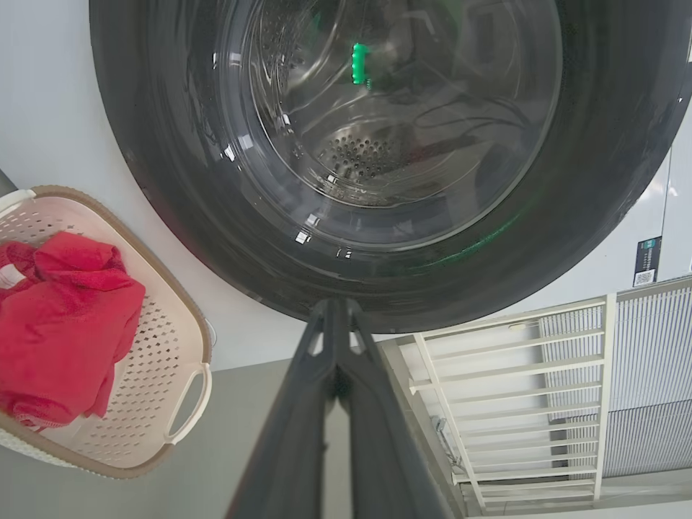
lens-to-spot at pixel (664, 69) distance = 277 mm
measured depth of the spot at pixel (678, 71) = 273 mm
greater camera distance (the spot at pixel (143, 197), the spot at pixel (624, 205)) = the spot at pixel (143, 197)
